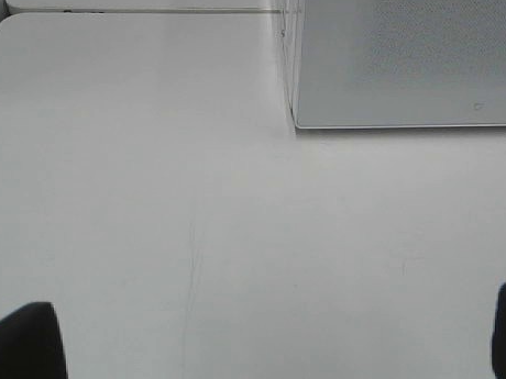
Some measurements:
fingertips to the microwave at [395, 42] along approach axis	37.3 centimeters
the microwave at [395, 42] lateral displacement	10.1 centimeters to the right
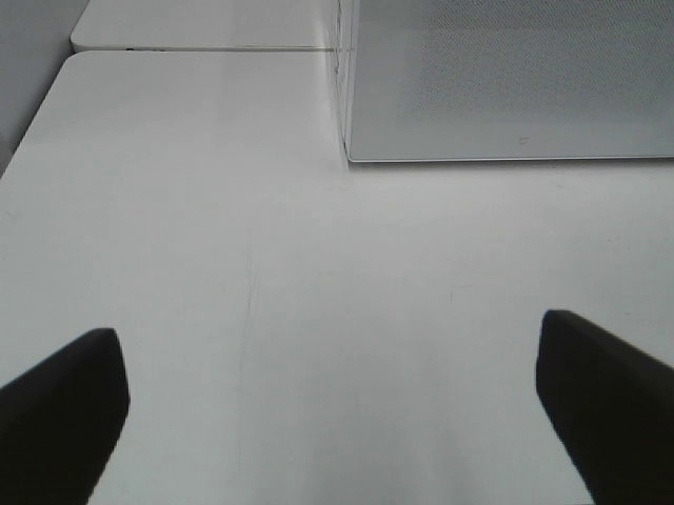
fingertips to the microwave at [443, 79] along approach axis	37.3 centimeters
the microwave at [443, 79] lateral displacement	10.1 centimeters to the right
